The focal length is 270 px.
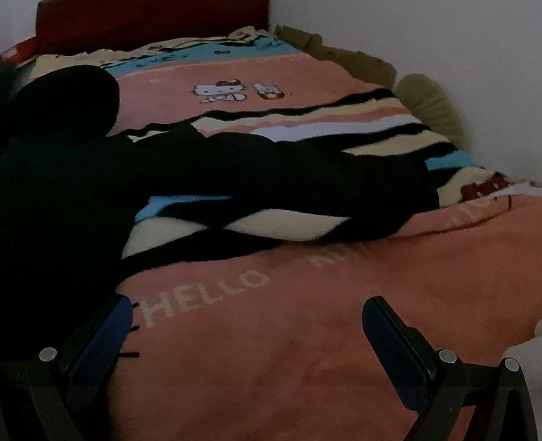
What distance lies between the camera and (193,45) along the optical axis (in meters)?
1.09

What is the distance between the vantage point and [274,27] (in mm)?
1307

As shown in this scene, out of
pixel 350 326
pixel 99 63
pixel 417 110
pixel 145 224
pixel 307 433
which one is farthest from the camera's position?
pixel 99 63

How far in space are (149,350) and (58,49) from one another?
1.80 meters

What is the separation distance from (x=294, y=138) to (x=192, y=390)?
403 mm

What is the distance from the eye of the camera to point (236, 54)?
1006 millimetres

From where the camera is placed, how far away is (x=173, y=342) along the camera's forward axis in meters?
0.16

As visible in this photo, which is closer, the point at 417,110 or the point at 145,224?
the point at 145,224

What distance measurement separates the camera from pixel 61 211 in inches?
9.45

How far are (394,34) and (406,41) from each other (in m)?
0.05

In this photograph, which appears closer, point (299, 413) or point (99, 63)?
point (299, 413)

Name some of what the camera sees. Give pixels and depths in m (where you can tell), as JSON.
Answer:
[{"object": "fuzzy pink blanket", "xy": [285, 358], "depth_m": 0.171}, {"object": "black hooded garment", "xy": [35, 200]}]

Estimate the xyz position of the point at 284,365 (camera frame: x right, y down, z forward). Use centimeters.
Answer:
(1.1, 10.0, 16.8)

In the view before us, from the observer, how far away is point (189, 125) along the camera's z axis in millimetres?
313

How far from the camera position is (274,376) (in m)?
0.16

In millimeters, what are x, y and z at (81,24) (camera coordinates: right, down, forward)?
(-1064, -1146, 959)

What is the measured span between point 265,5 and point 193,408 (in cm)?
183.5

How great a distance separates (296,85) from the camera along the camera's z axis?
0.69 m
